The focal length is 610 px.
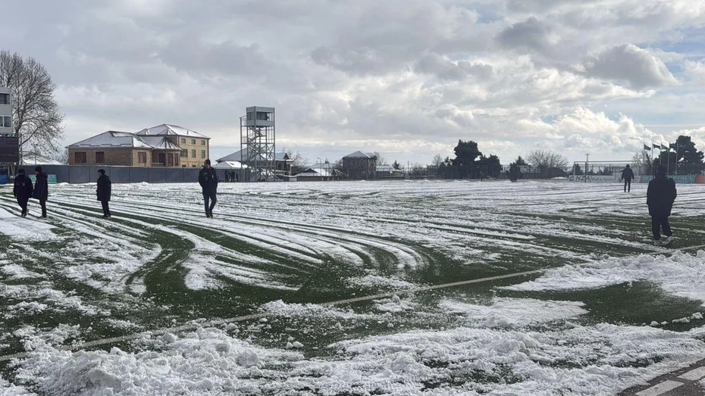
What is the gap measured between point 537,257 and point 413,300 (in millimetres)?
4692

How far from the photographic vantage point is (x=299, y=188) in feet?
143

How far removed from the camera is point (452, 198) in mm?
32227

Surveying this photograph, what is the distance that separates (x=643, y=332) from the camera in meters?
6.36

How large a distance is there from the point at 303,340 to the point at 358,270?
3.97m

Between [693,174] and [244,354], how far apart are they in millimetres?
66384

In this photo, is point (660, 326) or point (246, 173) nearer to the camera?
point (660, 326)

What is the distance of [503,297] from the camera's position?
8.13m

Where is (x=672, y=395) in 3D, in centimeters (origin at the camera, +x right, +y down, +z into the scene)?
(240, 149, 468)

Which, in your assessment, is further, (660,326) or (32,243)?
(32,243)

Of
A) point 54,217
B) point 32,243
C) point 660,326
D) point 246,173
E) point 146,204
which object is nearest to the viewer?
point 660,326

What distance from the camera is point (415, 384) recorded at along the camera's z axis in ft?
15.8

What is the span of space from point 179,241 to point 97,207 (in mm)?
11735

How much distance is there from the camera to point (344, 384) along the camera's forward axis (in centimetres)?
478

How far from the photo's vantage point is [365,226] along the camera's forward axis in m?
16.5

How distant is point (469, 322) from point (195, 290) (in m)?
3.71

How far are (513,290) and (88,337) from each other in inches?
221

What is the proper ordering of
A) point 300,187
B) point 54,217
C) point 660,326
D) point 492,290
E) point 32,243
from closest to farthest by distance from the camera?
point 660,326, point 492,290, point 32,243, point 54,217, point 300,187

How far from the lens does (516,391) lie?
4690mm

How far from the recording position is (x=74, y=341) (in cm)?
573

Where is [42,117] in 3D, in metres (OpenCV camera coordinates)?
(-35.02, -9.07, 66.87)

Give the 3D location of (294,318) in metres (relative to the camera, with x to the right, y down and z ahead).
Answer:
(-0.66, 1.37, 6.83)

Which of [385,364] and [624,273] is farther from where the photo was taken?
[624,273]
